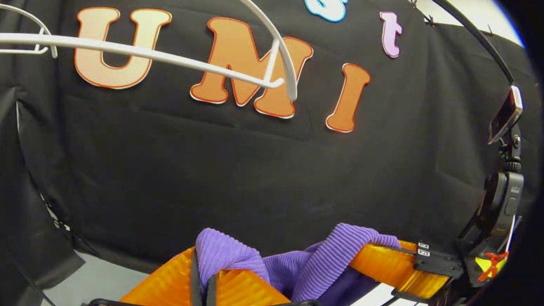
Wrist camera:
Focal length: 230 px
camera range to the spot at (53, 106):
49.2 cm
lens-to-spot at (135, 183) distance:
68.2 cm
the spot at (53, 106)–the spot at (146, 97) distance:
38.4 cm
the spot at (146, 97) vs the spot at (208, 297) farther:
The spot at (146, 97)
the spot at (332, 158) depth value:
82.8 cm
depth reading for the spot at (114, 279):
69.2 cm
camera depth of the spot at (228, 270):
10.5 cm
